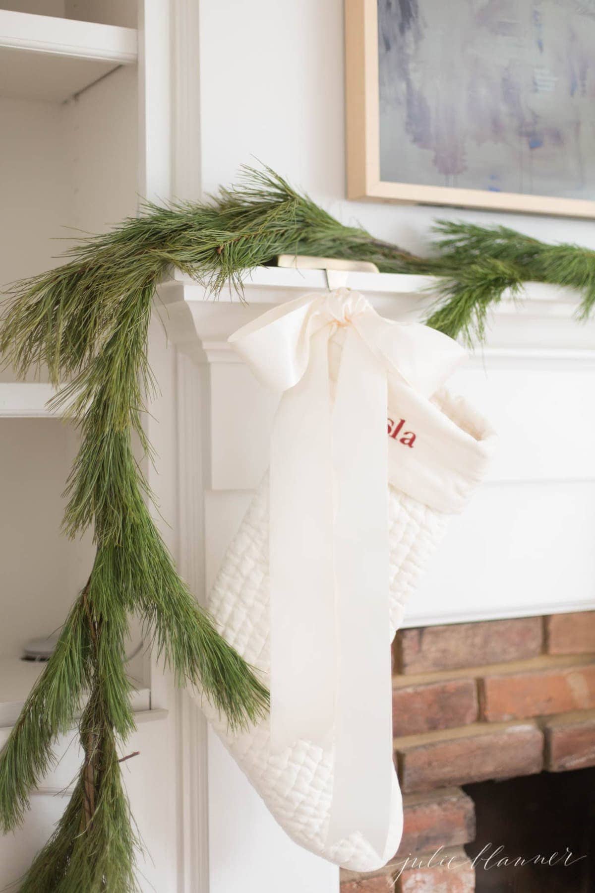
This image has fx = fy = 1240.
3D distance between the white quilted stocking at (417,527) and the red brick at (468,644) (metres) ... 0.28
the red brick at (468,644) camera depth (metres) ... 1.35
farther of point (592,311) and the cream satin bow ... point (592,311)
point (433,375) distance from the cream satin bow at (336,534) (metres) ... 0.17
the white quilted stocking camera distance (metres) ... 1.13
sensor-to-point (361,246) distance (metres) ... 1.24
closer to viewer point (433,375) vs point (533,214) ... point (433,375)
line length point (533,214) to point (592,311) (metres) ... 0.13
